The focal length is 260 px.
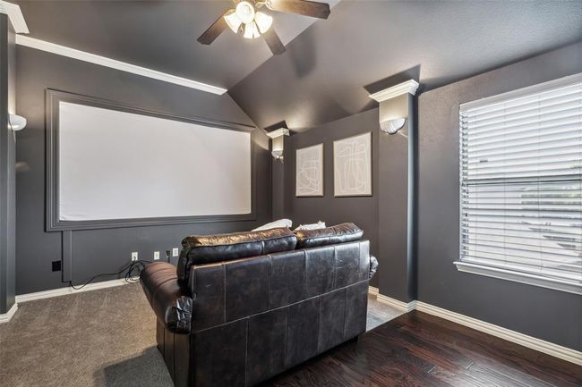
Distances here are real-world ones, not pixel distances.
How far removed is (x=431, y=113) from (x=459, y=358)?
87.2 inches

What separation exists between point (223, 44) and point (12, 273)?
331 cm

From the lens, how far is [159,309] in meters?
1.33

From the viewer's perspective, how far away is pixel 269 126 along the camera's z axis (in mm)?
4625

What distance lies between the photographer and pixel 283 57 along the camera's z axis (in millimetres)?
3230

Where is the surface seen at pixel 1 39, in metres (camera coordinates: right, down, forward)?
(-2.67, -1.42, 2.37)

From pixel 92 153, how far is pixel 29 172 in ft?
2.06

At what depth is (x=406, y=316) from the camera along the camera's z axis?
8.48ft

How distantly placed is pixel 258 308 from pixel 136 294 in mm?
2352

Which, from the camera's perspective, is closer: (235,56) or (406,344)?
(406,344)

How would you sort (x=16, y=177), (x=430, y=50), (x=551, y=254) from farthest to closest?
(x=16, y=177), (x=430, y=50), (x=551, y=254)

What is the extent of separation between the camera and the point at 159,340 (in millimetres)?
1909

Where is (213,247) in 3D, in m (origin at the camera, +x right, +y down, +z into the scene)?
(-0.42, 0.29, 1.39)

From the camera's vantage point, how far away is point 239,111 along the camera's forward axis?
14.9 ft

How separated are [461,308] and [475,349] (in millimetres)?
480

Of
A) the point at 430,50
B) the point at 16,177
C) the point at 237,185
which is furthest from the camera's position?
the point at 237,185

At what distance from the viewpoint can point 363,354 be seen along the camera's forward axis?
194 cm

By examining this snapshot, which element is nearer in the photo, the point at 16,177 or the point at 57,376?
the point at 57,376

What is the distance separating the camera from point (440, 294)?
8.54 ft

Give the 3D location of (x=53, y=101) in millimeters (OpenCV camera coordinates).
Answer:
(-2805, -1088, 3035)

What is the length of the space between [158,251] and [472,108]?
4.19m

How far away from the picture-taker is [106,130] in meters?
3.36

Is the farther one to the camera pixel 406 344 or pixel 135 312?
pixel 135 312
